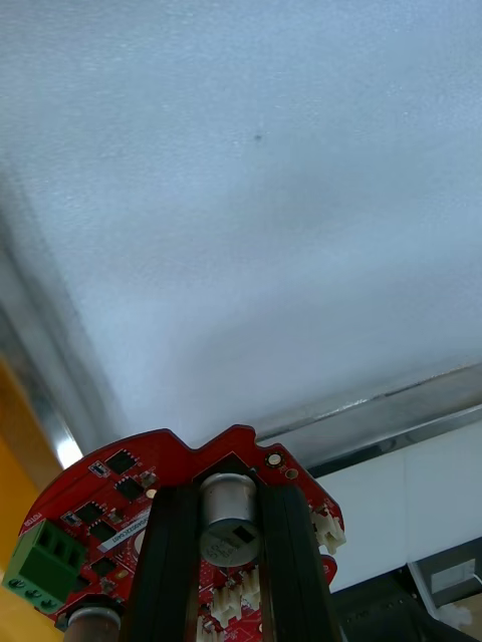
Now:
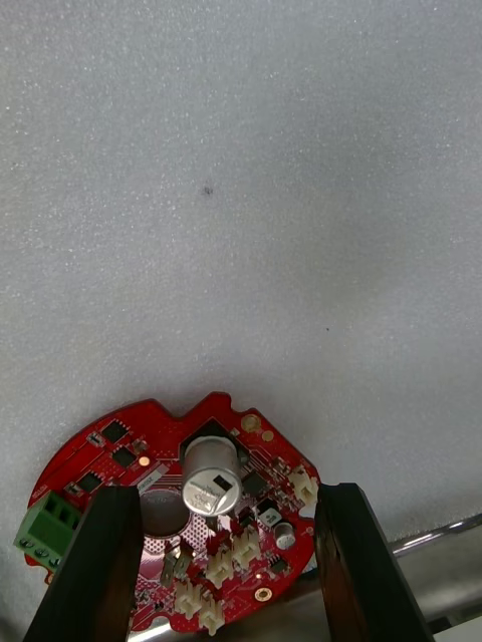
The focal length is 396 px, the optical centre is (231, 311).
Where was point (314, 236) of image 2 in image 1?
[322, 171]
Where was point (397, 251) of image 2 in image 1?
[374, 184]
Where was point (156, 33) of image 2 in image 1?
[234, 41]
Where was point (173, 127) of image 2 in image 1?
[240, 98]
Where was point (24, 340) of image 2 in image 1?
[140, 230]
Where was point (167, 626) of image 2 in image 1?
hidden
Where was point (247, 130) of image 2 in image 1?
[283, 101]
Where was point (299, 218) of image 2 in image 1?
[313, 158]
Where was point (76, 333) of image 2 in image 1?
[172, 227]
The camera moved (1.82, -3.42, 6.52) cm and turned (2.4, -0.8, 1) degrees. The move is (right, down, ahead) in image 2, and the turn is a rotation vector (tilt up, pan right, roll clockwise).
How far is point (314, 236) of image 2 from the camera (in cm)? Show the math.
In image 1: (322, 171)
Lens distortion: small
With the camera's turn undone = (322, 171) rotated by (-2.4, 0.8, -1) degrees = (324, 187)
Shift in y = 187 - 236 = -49 px
Pixels from centre = 187 - 311 = -124 px
Depth = (focal length · move down - pixels from centre · move ahead) / shift = (396 · (-3.42) - (-124) · 6.52) / (-49) = (-1354.32 - (-808.48)) / (-49) = -545.84 / (-49) = 11.1 cm
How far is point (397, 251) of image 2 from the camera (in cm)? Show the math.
In image 1: (374, 184)
Lens distortion: small
With the camera's turn undone = (374, 184) rotated by (-2.4, 0.8, -1) degrees = (376, 199)
Shift in y = 199 - 251 = -52 px
Pixels from centre = 199 - 311 = -112 px
Depth = (focal length · move down - pixels from centre · move ahead) / shift = (396 · (-3.42) - (-112) · 6.52) / (-52) = (-1354.32 - (-730.24)) / (-52) = -624.08 / (-52) = 12.0 cm
